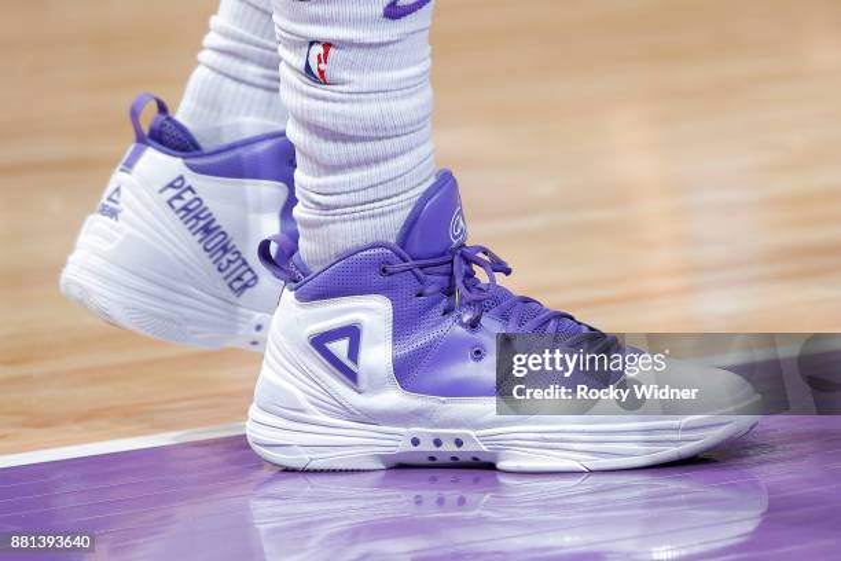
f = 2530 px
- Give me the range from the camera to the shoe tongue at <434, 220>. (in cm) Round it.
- ~163 centimeters
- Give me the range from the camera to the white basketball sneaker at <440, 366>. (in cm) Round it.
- ~163 centimeters
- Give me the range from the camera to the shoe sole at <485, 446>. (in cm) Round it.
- ~162 centimeters
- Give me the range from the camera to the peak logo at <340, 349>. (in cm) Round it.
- ~164 centimeters
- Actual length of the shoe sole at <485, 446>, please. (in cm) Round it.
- ~32 centimeters
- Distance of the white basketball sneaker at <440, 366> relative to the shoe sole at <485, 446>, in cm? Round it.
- ~6 centimeters
